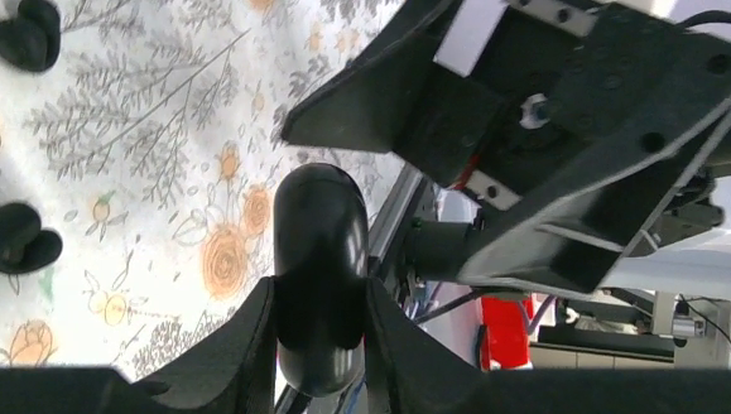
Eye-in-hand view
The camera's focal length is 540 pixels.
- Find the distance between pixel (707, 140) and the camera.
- ~7.6 inches
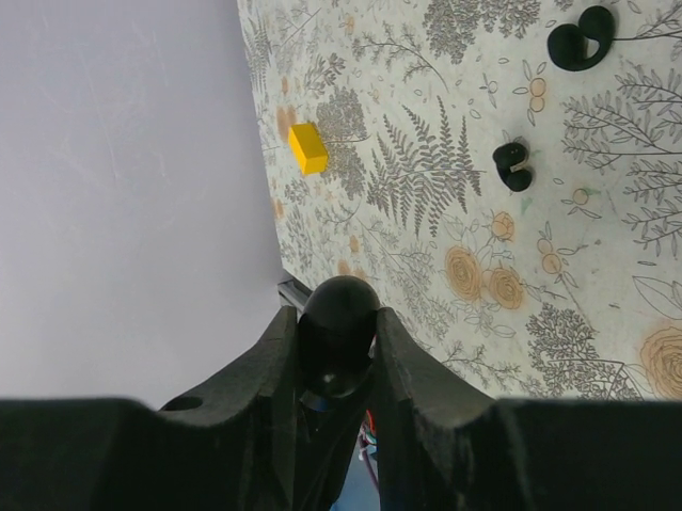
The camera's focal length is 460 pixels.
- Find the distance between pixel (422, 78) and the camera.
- ~12.3 inches
